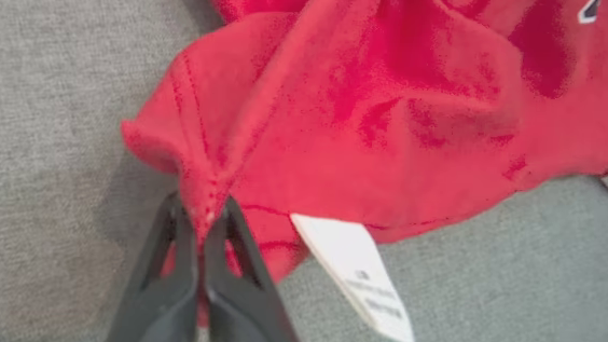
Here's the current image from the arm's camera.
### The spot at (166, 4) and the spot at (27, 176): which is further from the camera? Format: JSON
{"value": "spot at (166, 4)"}

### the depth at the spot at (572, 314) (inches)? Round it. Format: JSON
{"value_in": 10}

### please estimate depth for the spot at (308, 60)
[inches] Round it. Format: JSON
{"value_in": 6}

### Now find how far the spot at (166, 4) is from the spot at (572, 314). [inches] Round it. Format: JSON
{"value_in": 9}

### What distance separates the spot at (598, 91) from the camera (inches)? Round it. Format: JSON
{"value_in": 10}

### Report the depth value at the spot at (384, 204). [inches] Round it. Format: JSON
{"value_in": 6}

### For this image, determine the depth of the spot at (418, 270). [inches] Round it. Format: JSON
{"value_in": 8}

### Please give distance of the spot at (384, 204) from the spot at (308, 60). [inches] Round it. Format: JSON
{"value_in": 2}

